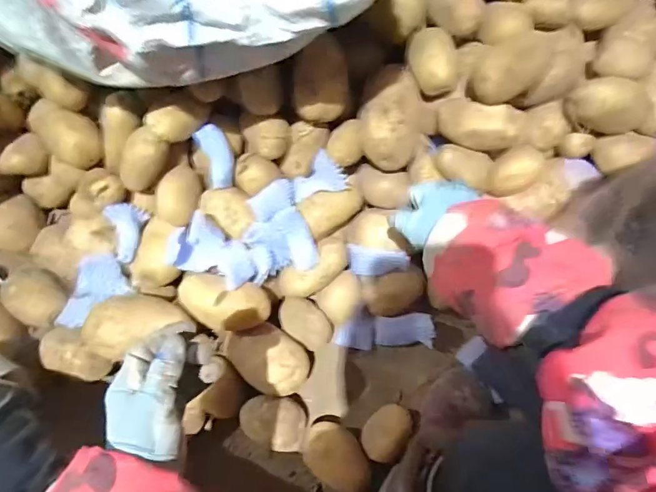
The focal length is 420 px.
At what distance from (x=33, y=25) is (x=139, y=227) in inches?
11.16

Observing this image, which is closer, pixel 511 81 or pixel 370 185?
pixel 511 81

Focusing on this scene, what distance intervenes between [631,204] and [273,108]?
44.5cm

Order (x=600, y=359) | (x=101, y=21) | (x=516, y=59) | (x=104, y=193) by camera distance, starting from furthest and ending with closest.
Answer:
(x=104, y=193) > (x=516, y=59) > (x=101, y=21) > (x=600, y=359)

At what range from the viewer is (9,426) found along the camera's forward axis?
0.462 metres

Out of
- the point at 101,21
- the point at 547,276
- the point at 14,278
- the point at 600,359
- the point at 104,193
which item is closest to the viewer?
the point at 600,359

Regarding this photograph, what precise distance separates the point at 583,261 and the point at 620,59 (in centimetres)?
43.2

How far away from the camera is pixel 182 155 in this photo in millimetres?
644

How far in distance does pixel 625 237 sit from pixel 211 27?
479 mm

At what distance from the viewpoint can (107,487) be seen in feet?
0.899

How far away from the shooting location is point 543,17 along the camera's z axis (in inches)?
24.25

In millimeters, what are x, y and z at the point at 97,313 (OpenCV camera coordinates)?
(-307, 90, 562)

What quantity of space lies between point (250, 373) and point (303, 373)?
0.077 meters

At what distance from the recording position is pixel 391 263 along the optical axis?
24.45 inches

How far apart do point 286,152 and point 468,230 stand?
1.080 feet

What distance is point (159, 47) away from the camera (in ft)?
1.269

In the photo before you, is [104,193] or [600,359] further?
[104,193]

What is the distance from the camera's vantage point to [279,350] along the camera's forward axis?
0.580 metres

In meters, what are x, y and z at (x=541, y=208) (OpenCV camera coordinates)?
(0.324, -0.057, 0.640)

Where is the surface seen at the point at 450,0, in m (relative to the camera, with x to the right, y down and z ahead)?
(0.167, -0.334, 0.572)

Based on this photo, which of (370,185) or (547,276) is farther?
(370,185)

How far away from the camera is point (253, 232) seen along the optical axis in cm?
57.7

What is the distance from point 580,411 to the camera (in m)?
0.273
